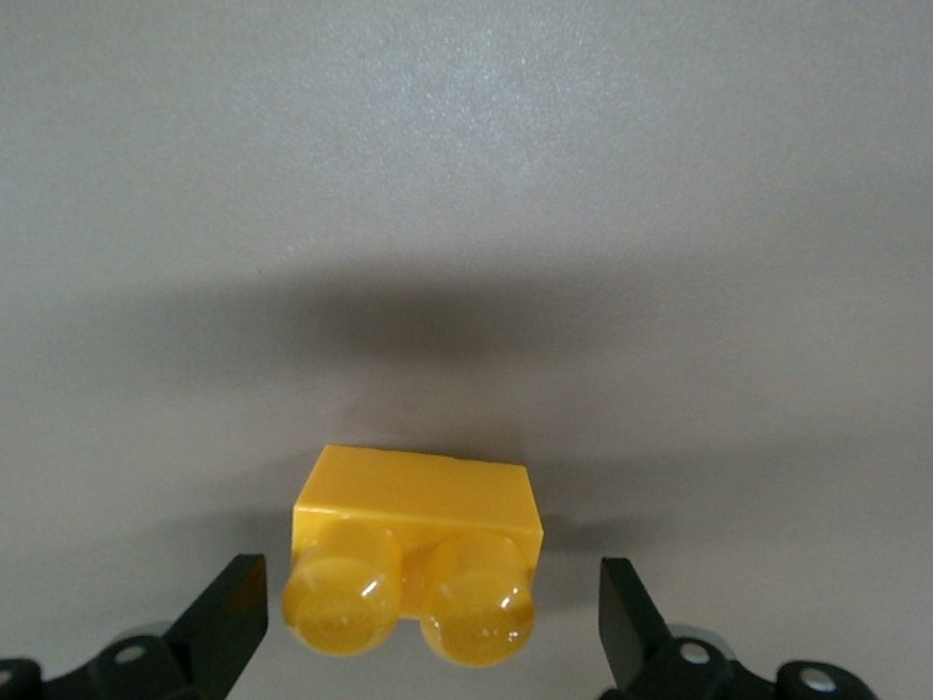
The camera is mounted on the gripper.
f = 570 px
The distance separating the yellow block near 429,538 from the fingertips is 1.2 inches.
